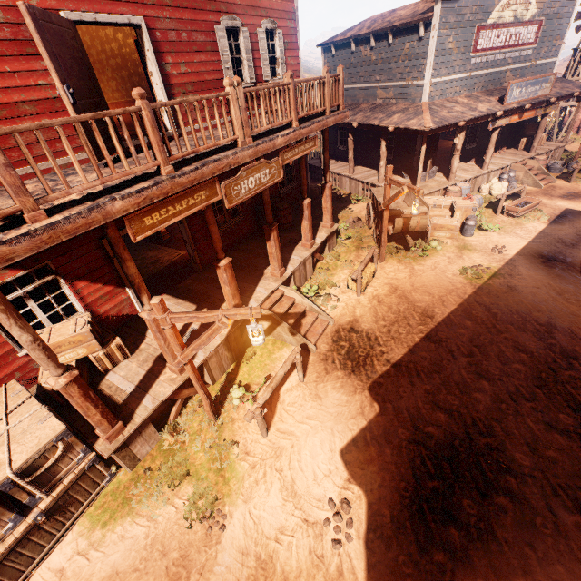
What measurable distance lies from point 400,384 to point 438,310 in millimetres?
2983

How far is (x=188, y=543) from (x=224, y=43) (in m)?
11.9

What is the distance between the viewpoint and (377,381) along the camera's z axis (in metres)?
6.78

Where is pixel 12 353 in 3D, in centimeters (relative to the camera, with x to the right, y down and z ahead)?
(-572, 130, 597)

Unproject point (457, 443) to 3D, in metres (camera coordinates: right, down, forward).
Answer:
(3.15, 2.89, 5.49)

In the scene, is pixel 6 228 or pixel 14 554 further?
pixel 14 554

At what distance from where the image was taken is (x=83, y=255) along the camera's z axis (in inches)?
262

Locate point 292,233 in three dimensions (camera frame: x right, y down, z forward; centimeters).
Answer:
(9, -220, 1128)

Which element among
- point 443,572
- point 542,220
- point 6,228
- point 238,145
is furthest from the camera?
point 542,220

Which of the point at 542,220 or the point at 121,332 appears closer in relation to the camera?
the point at 121,332

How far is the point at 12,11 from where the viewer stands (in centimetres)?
489

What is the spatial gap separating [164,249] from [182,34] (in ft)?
21.9

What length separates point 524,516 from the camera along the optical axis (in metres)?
4.56

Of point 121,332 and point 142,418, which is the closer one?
point 142,418

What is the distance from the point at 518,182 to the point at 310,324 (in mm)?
15058

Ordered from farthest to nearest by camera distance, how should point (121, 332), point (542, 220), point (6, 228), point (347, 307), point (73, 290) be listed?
point (542, 220) → point (347, 307) → point (121, 332) → point (73, 290) → point (6, 228)

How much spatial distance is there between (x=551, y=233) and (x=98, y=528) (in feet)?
52.1

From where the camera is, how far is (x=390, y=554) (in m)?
4.37

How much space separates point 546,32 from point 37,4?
21.3 m

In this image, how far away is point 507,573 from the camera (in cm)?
409

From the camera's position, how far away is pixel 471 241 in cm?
1131

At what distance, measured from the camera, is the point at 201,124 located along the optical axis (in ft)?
16.2

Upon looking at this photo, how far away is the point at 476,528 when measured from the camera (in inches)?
177
